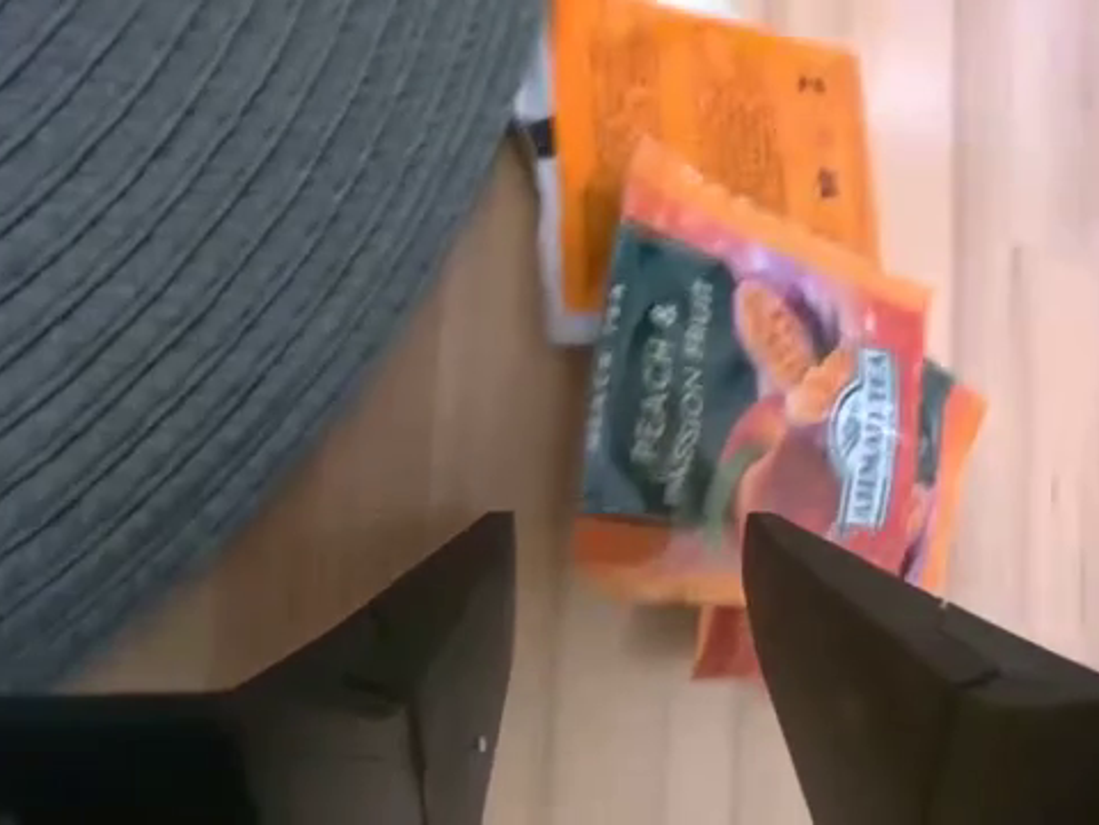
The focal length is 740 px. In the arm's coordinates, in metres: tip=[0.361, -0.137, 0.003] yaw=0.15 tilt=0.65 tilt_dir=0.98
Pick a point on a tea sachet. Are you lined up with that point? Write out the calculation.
Tea sachet: pixel (761, 413)
Going straight down, the gripper lands at: (640, 544)
Offset right in the picture ≈ 0.023 m
Offset up in the picture ≈ 0.020 m
Picture right, in the arm's axes = (cos(yaw), sin(yaw)) = (cos(0.15), sin(0.15)) = (0.989, 0.149)
Picture up, in the arm's axes = (-sin(yaw), cos(yaw)) = (-0.149, 0.989)
Move = offset right · picture right + offset up · picture up = 0.023 · (0.989, 0.149) + 0.020 · (-0.149, 0.989) = (0.020, 0.023) m
Target = tip + move = (0.361, -0.137) + (0.020, 0.023) = (0.381, -0.114) m
Length of the move = √(0.020² + 0.023²) = 0.030 m
Lined up (within 0.02 m)? 0.030 ≥ 0.02, so no
